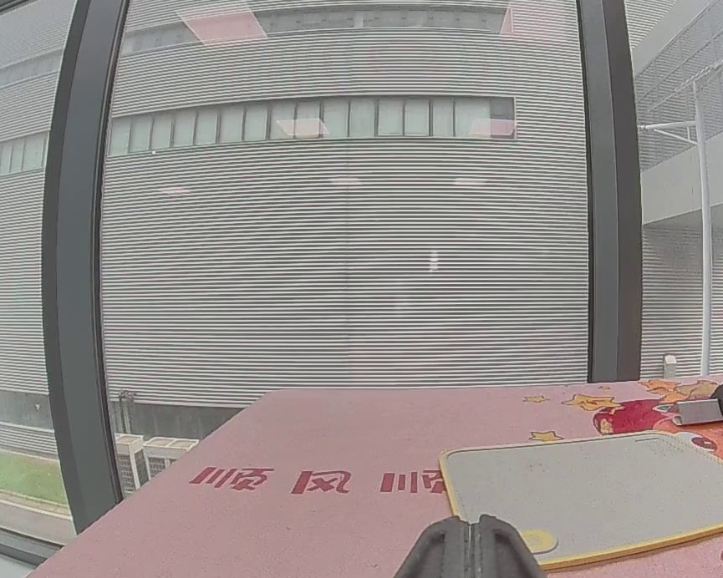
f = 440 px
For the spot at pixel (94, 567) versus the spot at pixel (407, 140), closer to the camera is the spot at pixel (94, 567).
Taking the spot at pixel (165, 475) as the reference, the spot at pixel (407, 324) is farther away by 75.8 centimeters.
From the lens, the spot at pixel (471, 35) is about 109.5 centimeters away.
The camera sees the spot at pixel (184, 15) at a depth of 120.9 centimeters.
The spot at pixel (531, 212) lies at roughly 108.3 centimeters from the camera.
